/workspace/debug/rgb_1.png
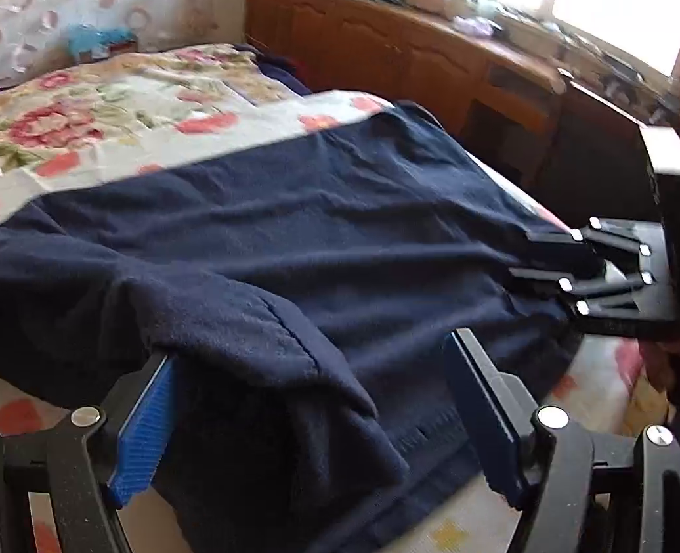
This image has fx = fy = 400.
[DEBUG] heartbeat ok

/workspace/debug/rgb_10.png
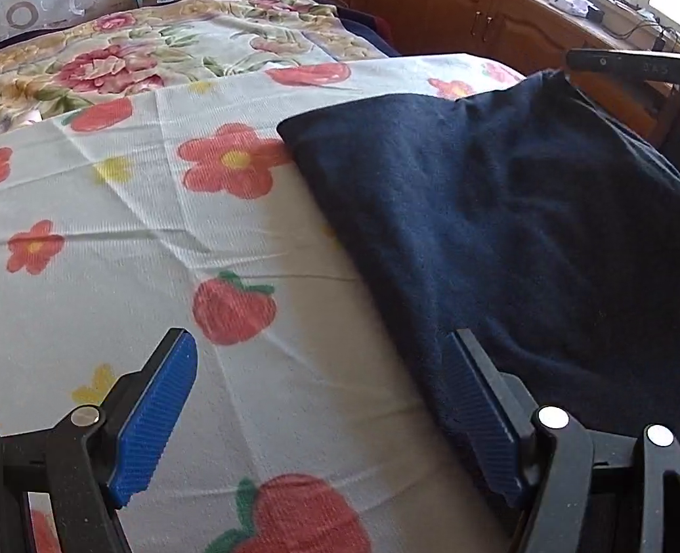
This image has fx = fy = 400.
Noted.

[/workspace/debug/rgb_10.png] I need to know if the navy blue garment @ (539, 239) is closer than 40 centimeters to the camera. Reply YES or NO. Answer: YES
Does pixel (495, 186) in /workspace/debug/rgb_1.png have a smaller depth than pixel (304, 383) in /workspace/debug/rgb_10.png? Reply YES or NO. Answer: NO
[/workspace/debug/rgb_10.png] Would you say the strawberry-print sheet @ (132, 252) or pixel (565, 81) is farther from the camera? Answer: Pixel (565, 81)
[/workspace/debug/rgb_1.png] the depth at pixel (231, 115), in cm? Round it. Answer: Around 43 centimeters
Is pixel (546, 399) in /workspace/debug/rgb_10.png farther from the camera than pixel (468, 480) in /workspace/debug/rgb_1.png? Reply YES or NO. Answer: NO
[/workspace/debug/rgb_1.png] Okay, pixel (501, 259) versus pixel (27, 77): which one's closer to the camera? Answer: Pixel (501, 259)
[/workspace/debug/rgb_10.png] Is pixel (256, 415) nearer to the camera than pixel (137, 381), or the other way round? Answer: Pixel (137, 381)
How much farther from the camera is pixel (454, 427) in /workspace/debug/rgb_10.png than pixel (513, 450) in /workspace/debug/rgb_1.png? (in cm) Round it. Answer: 7 centimeters
